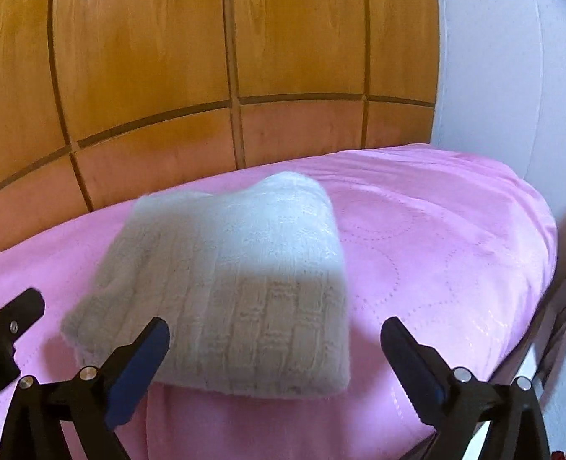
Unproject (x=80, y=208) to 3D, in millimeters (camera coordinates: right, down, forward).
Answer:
(-469, -61, 471)

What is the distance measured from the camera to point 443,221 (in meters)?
0.301

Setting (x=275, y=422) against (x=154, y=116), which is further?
(x=154, y=116)

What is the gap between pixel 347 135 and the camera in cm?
65.4

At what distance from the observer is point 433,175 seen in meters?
0.438

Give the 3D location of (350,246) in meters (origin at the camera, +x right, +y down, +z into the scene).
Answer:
(0.072, 0.017, 0.271)

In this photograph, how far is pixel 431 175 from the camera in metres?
0.432

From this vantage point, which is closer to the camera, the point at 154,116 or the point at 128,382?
the point at 128,382

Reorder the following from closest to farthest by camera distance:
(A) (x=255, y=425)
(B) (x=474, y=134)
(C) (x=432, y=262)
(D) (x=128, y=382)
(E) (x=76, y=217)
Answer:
(D) (x=128, y=382)
(A) (x=255, y=425)
(C) (x=432, y=262)
(E) (x=76, y=217)
(B) (x=474, y=134)

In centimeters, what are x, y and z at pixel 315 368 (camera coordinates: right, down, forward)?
(1.6, 6.6, 11.1)

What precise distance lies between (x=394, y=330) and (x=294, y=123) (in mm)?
566

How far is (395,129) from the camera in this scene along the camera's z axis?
70.3 centimetres

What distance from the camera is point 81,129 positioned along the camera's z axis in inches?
15.38

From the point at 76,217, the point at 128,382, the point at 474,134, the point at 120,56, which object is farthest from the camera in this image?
the point at 474,134

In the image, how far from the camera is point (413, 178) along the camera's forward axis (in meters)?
0.426

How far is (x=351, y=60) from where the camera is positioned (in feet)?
1.739

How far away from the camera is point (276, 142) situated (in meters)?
0.594

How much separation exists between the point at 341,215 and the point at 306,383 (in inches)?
9.47

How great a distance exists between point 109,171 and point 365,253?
1.752 feet

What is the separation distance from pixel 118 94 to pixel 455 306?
24.65 inches

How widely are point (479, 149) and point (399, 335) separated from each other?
965 mm

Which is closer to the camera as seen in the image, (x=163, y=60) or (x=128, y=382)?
(x=128, y=382)

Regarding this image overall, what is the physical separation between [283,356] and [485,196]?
1.517 ft
